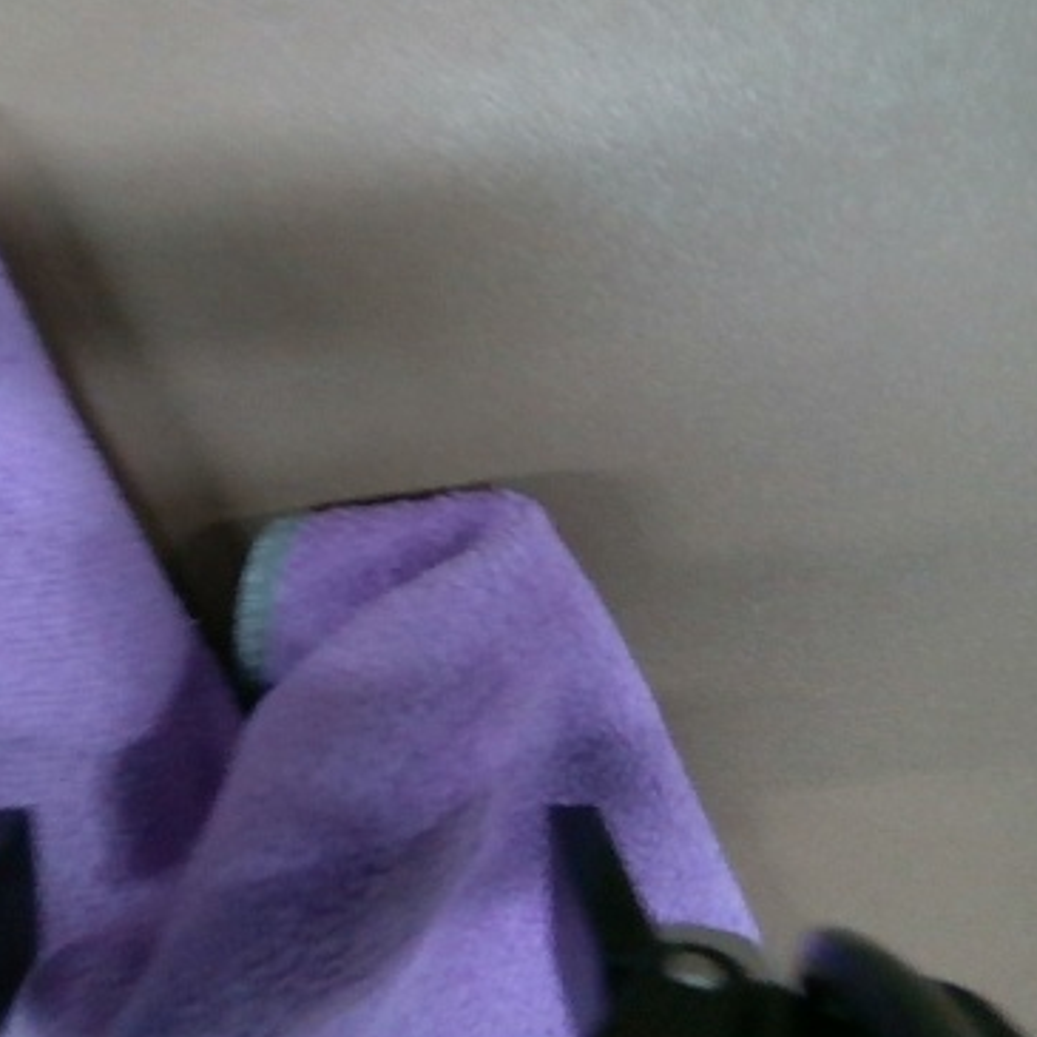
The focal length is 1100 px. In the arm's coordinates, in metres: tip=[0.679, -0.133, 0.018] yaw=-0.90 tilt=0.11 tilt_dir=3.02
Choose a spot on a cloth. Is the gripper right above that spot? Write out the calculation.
Cloth: pixel (308, 907)
Where the gripper would land: (289, 836)
Offset right in the picture ≈ 0.005 m
Offset up in the picture ≈ 0.003 m
Picture right, in the arm's axes = (cos(yaw), sin(yaw)) = (cos(-0.90), sin(-0.90)) = (0.622, -0.783)
Picture up, in the arm's axes = (-sin(yaw), cos(yaw)) = (0.783, 0.622)
Move = offset right * picture right + offset up * picture up = 0.005 * (0.622, -0.783) + 0.003 * (0.783, 0.622) = (0.005, -0.002) m
Goal = tip + move = (0.679, -0.133) + (0.005, -0.002) = (0.684, -0.135) m
Distance to move = sqrt(0.005^2 + (-0.002)^2) = 0.005 m
Lined up (within 0.02 m)? 0.005 < 0.02, so yes
